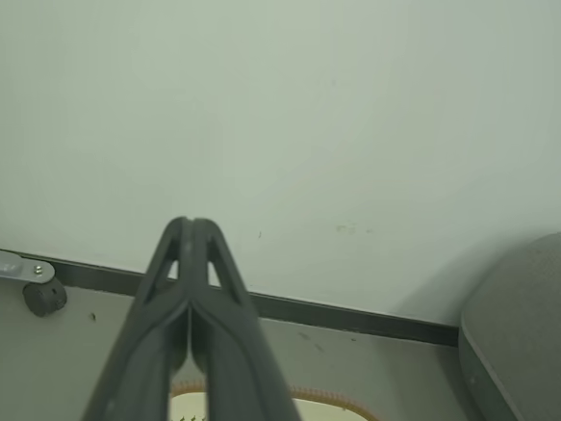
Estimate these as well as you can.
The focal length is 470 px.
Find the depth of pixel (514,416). Roughly 697mm.
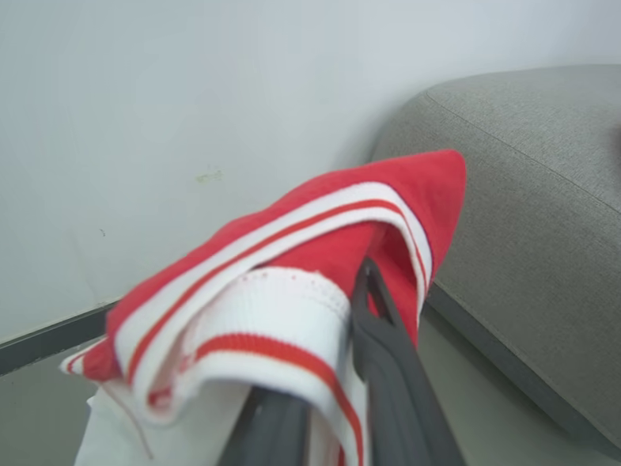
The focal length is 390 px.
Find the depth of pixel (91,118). Roughly 374mm.
